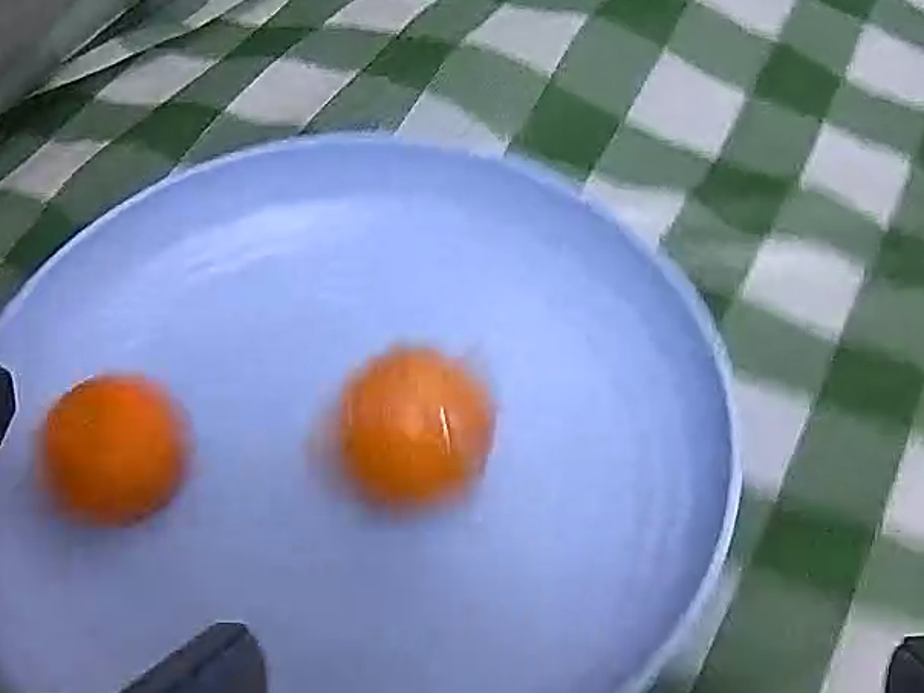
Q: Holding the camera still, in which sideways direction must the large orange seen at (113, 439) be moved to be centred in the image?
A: Right
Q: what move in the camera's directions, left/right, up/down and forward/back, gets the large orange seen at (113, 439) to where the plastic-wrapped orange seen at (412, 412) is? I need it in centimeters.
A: Right: 7.4cm / up: 0.7cm / forward: 0.1cm
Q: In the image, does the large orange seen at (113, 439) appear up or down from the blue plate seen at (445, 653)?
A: Up
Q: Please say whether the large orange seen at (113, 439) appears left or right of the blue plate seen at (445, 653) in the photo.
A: Left
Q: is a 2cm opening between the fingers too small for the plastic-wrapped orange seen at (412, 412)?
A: Yes
